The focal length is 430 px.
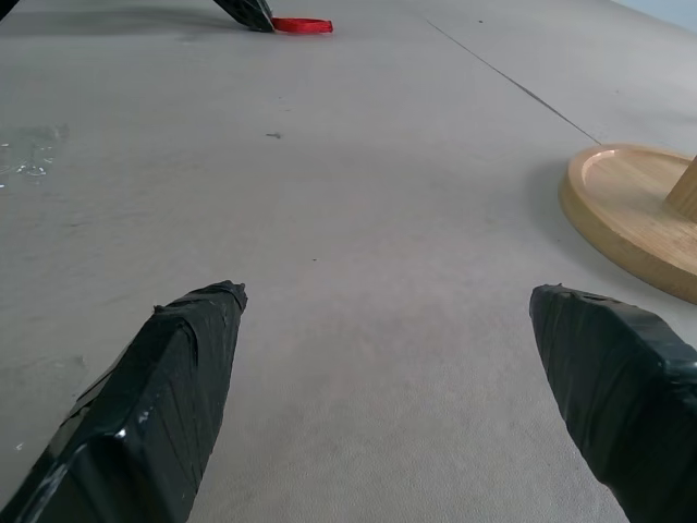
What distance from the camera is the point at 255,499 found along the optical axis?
10.8 centimetres

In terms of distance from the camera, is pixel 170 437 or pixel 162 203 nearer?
pixel 170 437

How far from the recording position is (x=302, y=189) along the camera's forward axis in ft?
0.689

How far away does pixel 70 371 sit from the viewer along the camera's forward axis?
0.413 ft

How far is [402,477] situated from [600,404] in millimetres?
62

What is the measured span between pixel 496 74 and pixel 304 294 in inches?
11.84

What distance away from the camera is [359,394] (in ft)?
0.435

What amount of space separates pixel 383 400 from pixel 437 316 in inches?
1.66

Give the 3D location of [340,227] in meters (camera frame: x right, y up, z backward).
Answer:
(-0.001, 0.015, -0.192)

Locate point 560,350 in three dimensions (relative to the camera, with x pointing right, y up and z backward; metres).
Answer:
(0.044, -0.018, -0.087)

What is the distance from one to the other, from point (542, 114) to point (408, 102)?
100mm

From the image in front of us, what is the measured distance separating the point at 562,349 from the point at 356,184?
14.9cm

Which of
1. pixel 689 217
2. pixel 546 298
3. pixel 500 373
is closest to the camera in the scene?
pixel 546 298

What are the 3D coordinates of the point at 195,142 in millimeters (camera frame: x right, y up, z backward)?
(-78, 64, -228)

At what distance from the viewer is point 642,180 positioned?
9.17 inches

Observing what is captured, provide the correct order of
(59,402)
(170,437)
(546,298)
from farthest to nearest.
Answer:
1. (59,402)
2. (546,298)
3. (170,437)

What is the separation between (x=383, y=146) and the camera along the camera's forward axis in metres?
0.249

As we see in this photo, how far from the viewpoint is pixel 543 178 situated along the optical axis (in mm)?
245

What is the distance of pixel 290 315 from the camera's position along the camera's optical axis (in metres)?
0.152

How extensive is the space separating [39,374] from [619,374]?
0.145 m

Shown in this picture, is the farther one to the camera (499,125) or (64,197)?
(499,125)

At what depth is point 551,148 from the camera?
0.895ft

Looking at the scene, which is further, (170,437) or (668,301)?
(668,301)
